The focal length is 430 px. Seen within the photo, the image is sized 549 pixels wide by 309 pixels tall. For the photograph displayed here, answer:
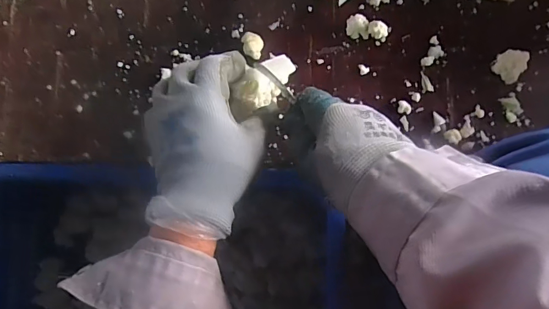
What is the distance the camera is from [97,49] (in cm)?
42.9

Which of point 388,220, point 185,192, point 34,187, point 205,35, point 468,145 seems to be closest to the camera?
point 388,220

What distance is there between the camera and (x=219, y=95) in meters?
0.321

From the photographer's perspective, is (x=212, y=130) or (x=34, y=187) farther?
(x=34, y=187)

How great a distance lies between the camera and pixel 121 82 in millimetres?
422

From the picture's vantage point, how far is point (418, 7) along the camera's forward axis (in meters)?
0.390

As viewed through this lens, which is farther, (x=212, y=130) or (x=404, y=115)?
(x=404, y=115)

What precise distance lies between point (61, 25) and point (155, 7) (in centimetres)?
10.1

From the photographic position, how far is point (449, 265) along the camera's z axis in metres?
0.235

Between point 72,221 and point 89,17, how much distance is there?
1.235 ft

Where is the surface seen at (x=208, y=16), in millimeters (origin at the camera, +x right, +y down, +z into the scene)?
(-64, -136, 417)

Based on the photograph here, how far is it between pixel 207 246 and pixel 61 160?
0.701 ft

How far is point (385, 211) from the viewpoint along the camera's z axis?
0.863 feet

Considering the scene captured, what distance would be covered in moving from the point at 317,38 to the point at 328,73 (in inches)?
1.41

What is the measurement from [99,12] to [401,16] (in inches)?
11.72

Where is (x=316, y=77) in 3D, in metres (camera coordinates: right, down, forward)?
(0.039, -0.072, 0.397)

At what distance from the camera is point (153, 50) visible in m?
0.424

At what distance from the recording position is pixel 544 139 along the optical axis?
11.33 inches

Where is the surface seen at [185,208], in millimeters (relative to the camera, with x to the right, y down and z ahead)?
(-61, 37, 295)

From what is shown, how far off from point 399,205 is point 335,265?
0.438ft

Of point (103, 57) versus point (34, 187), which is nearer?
point (103, 57)

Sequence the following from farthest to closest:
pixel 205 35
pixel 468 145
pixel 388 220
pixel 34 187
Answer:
1. pixel 34 187
2. pixel 205 35
3. pixel 468 145
4. pixel 388 220

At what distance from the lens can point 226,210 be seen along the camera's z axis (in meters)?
0.310
